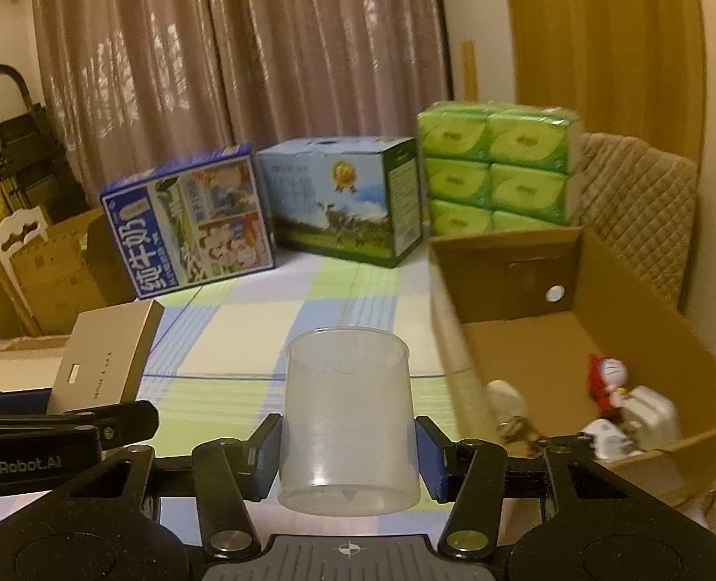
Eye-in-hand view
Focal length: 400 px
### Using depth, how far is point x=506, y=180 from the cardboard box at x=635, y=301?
roughly 308 millimetres

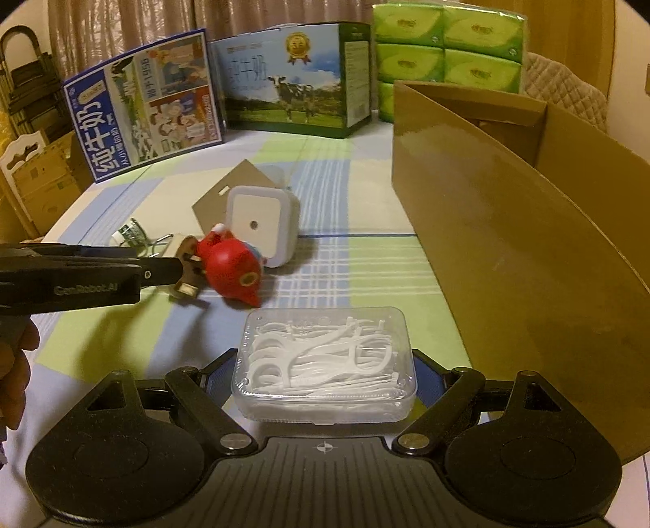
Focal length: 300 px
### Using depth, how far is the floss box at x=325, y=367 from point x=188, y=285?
roughly 151 millimetres

